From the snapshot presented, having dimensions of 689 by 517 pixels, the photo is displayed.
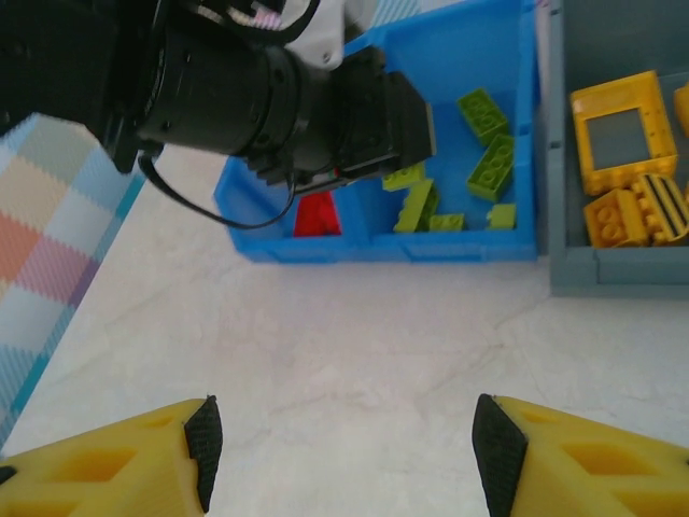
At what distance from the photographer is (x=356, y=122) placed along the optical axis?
0.227 m

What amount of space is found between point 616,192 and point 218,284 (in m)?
0.438

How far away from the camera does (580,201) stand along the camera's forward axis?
0.377 meters

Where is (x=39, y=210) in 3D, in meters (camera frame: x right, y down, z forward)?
(-0.472, -0.078, 0.659)

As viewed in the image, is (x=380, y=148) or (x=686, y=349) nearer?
(x=380, y=148)

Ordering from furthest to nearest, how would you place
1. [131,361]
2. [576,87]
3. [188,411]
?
[131,361] > [576,87] > [188,411]

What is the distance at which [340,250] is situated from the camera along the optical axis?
0.412 metres

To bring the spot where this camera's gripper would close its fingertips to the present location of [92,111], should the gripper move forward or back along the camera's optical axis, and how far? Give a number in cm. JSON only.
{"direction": "forward", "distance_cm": 4.9}

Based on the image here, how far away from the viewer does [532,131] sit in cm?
31.2

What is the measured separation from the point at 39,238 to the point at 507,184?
27.01 inches

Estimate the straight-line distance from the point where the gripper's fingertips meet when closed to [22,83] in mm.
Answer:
135

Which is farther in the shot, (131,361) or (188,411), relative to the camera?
(131,361)

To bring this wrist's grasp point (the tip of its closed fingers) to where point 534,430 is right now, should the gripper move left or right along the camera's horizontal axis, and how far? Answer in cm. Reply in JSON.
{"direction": "right", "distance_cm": 3.2}

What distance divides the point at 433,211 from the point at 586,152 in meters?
0.146

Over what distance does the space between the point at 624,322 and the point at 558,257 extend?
8.2 cm

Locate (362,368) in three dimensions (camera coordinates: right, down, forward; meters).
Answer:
(0.022, 0.104, 0.403)

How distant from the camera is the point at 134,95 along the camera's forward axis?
0.516 ft

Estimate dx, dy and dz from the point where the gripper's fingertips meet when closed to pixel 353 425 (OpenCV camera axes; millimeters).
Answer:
(11, 115, 289)

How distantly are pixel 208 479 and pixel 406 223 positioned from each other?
0.349 m

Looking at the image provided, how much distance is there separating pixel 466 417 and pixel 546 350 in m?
0.084

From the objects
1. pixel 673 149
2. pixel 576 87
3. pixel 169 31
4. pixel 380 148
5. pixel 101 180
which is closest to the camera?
pixel 169 31

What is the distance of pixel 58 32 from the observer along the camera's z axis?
0.412ft

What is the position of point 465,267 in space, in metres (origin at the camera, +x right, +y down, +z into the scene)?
(0.120, 0.007, 0.402)

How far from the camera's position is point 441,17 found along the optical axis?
0.411 metres

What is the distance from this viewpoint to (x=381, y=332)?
41.1 centimetres

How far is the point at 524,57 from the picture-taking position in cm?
33.9
